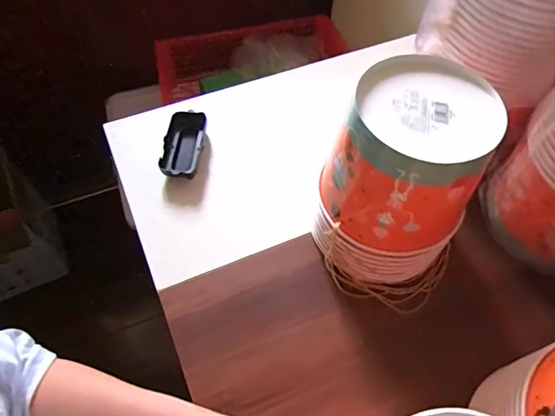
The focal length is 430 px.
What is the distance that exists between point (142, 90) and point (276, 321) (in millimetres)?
905

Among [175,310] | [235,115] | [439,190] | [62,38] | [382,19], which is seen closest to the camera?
[439,190]

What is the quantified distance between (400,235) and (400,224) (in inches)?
0.86

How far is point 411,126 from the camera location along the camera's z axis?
0.388m

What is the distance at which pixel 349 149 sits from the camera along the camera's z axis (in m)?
0.400

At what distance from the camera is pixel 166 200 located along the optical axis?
56.9 centimetres

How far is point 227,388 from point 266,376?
0.043 meters

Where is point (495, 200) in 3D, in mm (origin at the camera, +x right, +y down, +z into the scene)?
(274, -9, 552)

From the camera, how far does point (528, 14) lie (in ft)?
1.365

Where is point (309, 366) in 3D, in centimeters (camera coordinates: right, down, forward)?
(3.4, 17.4, 47.5)

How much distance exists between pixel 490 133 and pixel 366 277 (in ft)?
0.722

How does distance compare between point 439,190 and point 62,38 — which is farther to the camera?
point 62,38

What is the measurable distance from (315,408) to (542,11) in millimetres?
443

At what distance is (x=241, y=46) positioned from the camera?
3.682 ft

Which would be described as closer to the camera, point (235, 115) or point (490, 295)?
point (490, 295)

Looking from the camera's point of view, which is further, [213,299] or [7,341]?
[213,299]

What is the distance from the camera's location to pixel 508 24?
43.3cm

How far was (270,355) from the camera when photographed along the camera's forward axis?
1.566 feet

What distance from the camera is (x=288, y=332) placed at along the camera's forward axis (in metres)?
0.496

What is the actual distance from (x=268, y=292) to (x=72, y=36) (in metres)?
0.864

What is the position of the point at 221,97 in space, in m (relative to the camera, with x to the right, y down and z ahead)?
(-0.091, -0.178, 0.697)

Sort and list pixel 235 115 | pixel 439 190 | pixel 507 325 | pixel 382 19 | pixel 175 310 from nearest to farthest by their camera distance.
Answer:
pixel 439 190, pixel 175 310, pixel 507 325, pixel 235 115, pixel 382 19

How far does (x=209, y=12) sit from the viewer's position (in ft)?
3.806
